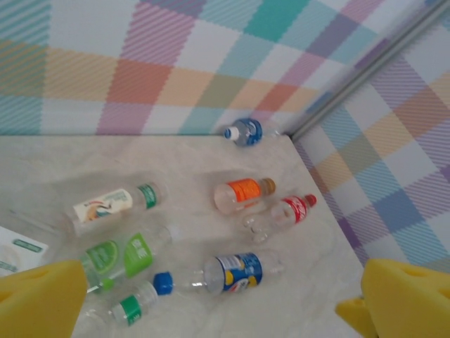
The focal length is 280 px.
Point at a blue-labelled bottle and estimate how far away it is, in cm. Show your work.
Location: (246, 132)
Edges: (251, 118), (251, 145)
Span in the image = 145 - 118 = 27 px
Real span: about 6.6 cm
Depth = focal length * real span / span in the image = 280 * 6.6 / 27 = 68.4 cm
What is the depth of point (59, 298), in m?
0.080
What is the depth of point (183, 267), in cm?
45.3
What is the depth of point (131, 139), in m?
0.533
